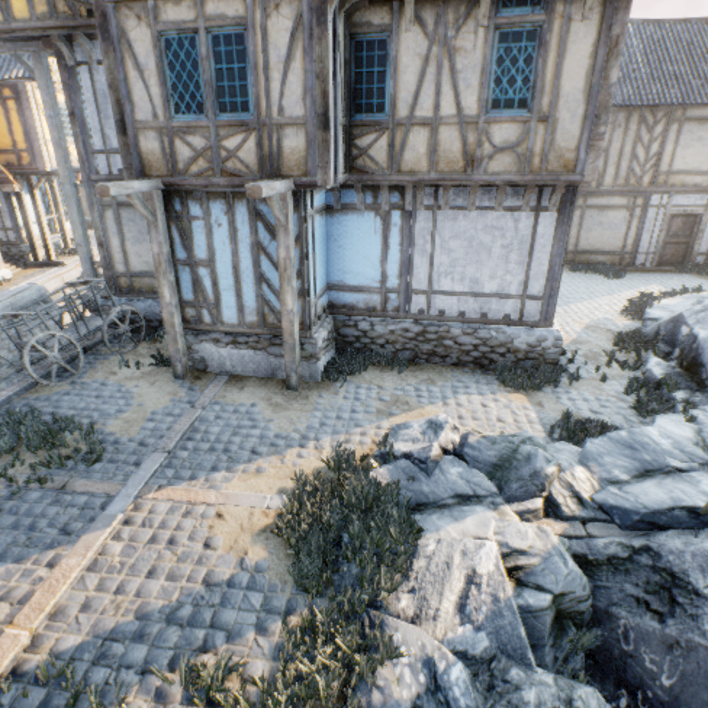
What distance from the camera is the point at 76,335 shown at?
1033 centimetres

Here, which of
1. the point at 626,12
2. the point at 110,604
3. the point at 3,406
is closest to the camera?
the point at 110,604

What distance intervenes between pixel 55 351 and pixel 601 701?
10768 mm

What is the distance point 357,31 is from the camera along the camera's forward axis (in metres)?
8.15

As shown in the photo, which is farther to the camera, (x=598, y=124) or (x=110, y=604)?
(x=598, y=124)

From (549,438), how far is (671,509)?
6.98ft

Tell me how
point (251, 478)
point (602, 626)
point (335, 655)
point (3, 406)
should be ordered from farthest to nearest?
point (3, 406) → point (251, 478) → point (602, 626) → point (335, 655)

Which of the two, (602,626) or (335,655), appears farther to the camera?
(602,626)

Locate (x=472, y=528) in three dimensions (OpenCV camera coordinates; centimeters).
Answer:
(145, 216, 578)

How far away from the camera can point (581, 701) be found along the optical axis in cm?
435

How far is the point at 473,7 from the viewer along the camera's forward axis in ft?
25.5

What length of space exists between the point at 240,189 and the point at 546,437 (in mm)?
7104

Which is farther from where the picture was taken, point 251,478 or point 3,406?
point 3,406

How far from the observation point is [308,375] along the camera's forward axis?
997cm

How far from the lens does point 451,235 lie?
9.83 meters

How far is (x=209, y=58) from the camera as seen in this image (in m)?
7.72

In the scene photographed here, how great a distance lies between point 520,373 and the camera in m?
9.81

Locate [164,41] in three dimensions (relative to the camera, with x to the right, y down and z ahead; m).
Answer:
(-3.21, -5.28, 7.74)

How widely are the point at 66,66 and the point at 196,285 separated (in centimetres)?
598

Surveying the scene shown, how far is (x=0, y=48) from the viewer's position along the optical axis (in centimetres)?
1039

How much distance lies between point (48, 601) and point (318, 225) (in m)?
7.60

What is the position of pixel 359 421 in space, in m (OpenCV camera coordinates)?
(0.08, 1.24, 8.56)

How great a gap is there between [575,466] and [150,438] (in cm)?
689
